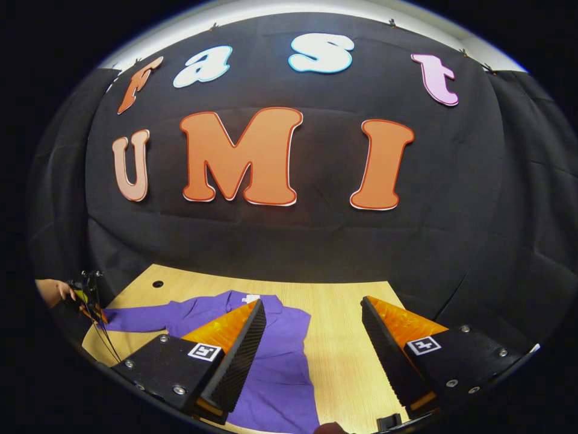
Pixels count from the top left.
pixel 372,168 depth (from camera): 49.5 cm.
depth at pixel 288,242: 63.3 cm.
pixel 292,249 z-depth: 64.8 cm.
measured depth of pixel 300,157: 49.3 cm.
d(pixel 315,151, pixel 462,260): 79.8 cm.
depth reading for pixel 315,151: 48.5 cm.
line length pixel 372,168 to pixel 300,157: 20.7 cm.
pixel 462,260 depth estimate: 56.3 cm.
